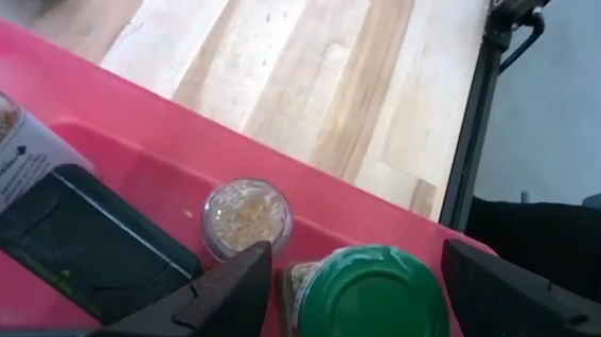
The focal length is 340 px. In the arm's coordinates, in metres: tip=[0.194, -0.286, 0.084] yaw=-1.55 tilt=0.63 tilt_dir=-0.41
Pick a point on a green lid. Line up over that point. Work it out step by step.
Green lid: pixel (373, 312)
Going straight down, the gripper lands at: (358, 253)
Offset right in the picture ≈ -0.003 m
Offset up in the picture ≈ -0.015 m
Picture right, in the arm's axes = (cos(yaw), sin(yaw)) = (cos(-1.55), sin(-1.55)) = (0.021, -1.000)
Picture up, in the arm's axes = (-sin(yaw), cos(yaw)) = (1.000, 0.021)
Move = offset right × picture right + offset up × picture up = -0.003 × (0.021, -1.000) + (-0.015) × (1.000, 0.021) = (-0.015, 0.003) m
Target = tip + move = (0.194, -0.286) + (-0.015, 0.003) = (0.179, -0.283) m
Length of the move = √((-0.015)² + 0.003²) = 0.015 m
Lined up before moving (within 0.02 m)? 0.015 < 0.02, so yes
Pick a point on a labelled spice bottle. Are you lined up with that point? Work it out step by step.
Labelled spice bottle: pixel (246, 218)
Going straight down, the gripper lands at: (358, 253)
Offset right in the picture ≈ -0.033 m
Offset up in the picture ≈ 0.015 m
Picture right, in the arm's axes = (cos(yaw), sin(yaw)) = (cos(-1.55), sin(-1.55)) = (0.021, -1.000)
Picture up, in the arm's axes = (-sin(yaw), cos(yaw)) = (1.000, 0.021)
Move = offset right × picture right + offset up × picture up = -0.033 × (0.021, -1.000) + 0.015 × (1.000, 0.021) = (0.014, 0.033) m
Target = tip + move = (0.194, -0.286) + (0.014, 0.033) = (0.208, -0.253) m
Length of the move = √(0.014² + 0.033²) = 0.036 m
Lined up (within 0.02 m)? 0.036 ≥ 0.02, so no
